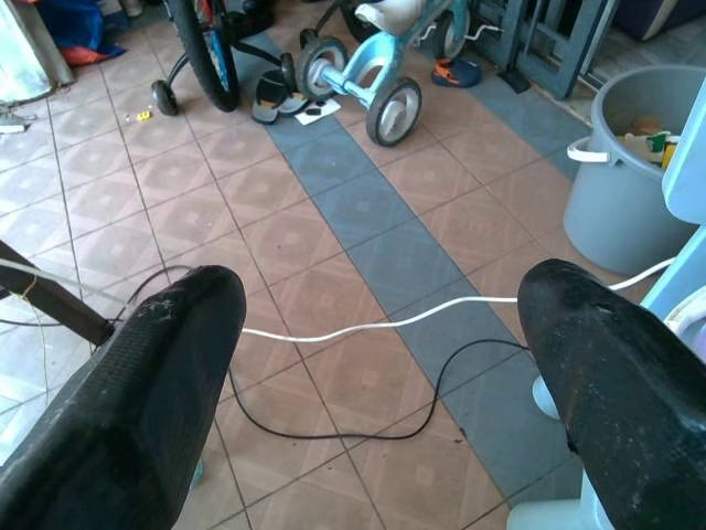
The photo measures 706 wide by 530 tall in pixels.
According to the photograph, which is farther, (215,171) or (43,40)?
(43,40)

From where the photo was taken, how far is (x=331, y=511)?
2.511ft

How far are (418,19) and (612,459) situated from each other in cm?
128.8

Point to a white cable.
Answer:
[375, 326]

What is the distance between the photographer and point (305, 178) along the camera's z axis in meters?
1.168

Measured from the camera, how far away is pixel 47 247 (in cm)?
110.7

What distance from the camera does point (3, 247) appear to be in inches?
29.37

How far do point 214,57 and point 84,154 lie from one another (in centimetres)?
46.1

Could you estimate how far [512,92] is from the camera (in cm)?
127.7

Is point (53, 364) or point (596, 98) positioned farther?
point (53, 364)

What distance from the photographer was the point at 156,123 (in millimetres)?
1327

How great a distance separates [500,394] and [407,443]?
194mm

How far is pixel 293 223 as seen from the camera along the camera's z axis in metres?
1.091

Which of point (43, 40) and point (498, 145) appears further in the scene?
point (43, 40)

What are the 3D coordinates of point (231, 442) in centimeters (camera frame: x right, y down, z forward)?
(-23.6, 32.7, 82.7)

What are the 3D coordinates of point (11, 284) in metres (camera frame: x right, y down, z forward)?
(-0.579, 0.034, 0.747)

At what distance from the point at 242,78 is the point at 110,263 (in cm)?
70.0

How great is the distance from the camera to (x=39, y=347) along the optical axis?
95.8 cm
